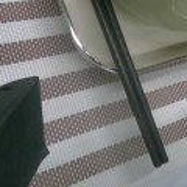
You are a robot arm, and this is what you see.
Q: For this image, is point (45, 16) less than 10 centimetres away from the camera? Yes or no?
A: No.
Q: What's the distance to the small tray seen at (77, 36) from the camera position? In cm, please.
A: 17.9 centimetres.
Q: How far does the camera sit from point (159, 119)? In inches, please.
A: 8.1 inches.
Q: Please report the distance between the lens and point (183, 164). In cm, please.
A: 20.4 centimetres.
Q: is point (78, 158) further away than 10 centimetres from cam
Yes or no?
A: Yes.
